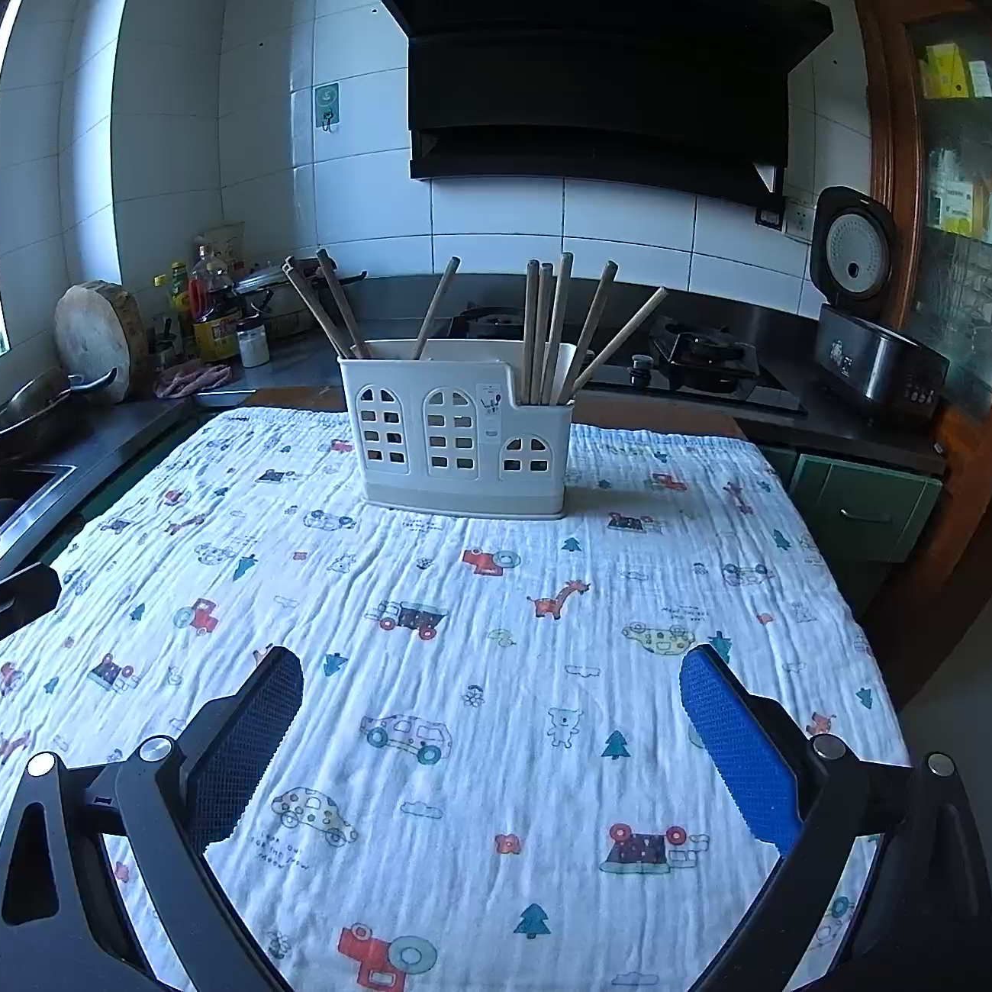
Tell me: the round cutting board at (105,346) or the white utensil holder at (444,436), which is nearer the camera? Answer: The white utensil holder.
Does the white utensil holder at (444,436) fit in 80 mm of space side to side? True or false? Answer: False.
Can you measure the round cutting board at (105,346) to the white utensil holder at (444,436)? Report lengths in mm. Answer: 870 mm.
